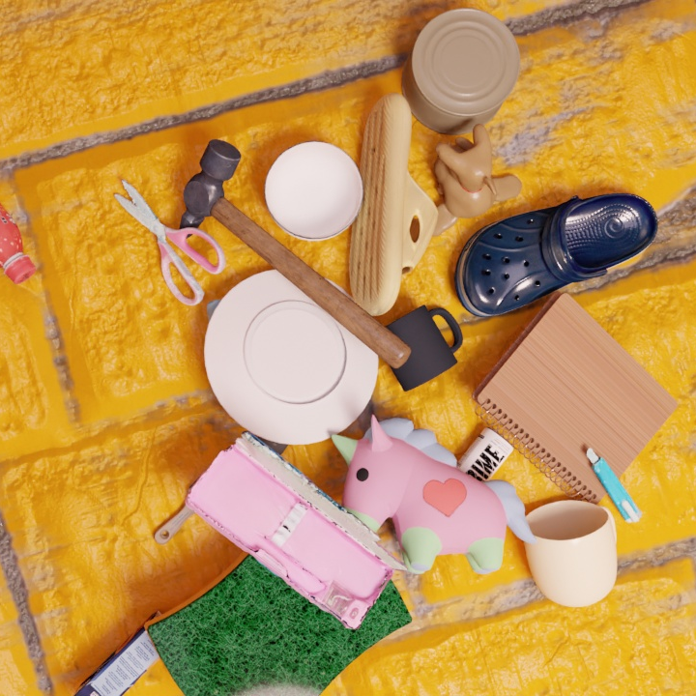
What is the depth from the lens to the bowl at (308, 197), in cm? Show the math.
Edge pixels: (313, 141), (313, 241)
Real span parallel to the image plane ≈ 11.7 cm
Span in pixels = 241 - 141 = 100 px
Focal length ≈ 890 px
Depth = focal length × real span / span in pixels = 890 × 11.7 / 100 = 104.1 cm
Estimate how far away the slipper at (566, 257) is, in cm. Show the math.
Edge pixels: (455, 286), (653, 207)
Real span parallel to the image plane ≈ 24.7 cm
Span in pixels = √((653 - 455)² + (286 - 207)²) = 213 px
Depth = focal length × real span / span in pixels = 890 × 24.7 / 213 = 103.2 cm
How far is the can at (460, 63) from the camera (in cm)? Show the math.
Edge pixels: (459, 8), (459, 135)
Real span parallel to the image plane ≈ 14.8 cm
Span in pixels = 135 - 8 = 127 px
Depth = focal length × real span / span in pixels = 890 × 14.8 / 127 = 103.7 cm
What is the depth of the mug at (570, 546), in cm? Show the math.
Edge pixels: (570, 499), (570, 607)
Real span parallel to the image plane ≈ 12.4 cm
Span in pixels = 607 - 499 = 108 px
Depth = focal length × real span / span in pixels = 890 × 12.4 / 108 = 102.2 cm
